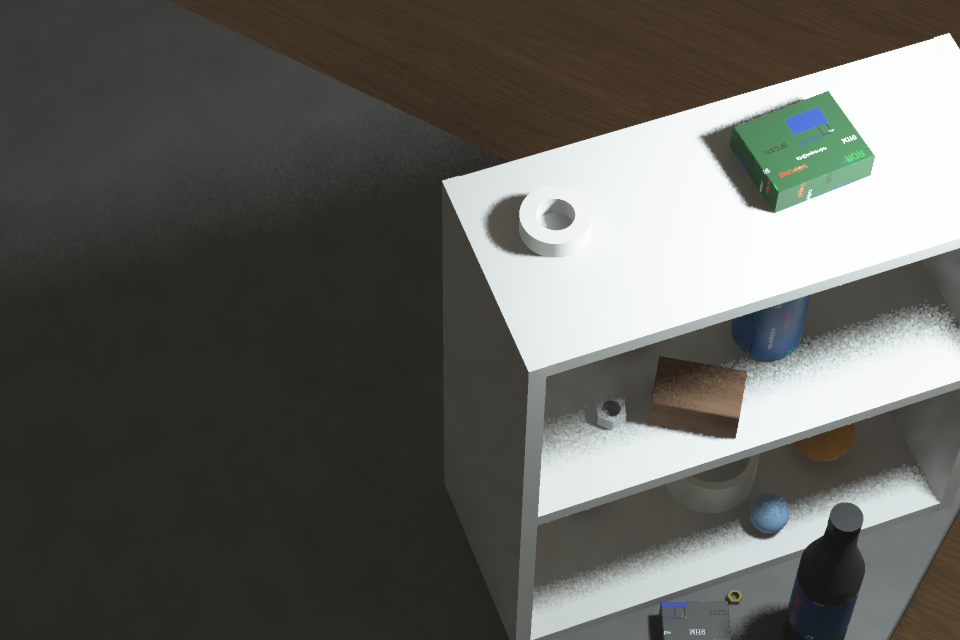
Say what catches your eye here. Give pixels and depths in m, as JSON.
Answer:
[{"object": "ball", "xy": [769, 512], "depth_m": 2.289}]

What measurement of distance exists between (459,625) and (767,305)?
0.555 m

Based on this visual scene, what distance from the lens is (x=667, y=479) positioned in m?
2.079

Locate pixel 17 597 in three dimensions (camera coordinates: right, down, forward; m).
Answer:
(-0.454, 0.272, 2.289)

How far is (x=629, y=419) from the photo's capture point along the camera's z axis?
210.3cm

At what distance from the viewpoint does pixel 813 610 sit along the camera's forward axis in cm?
218.0

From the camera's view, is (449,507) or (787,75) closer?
(449,507)

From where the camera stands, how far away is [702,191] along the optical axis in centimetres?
194.0

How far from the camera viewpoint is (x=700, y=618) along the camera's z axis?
225.3 centimetres

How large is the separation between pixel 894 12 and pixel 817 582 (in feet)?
5.541

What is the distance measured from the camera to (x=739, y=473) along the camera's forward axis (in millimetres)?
2356

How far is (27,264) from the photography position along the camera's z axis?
251.0 centimetres

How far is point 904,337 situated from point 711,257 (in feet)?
1.086

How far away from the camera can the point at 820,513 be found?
2.331 meters

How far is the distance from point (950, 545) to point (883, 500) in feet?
2.665

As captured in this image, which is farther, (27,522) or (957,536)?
(957,536)

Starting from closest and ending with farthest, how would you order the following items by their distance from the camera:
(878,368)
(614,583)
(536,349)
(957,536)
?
(536,349) < (878,368) < (614,583) < (957,536)

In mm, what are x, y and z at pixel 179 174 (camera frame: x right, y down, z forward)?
(-332, -161, 2580)
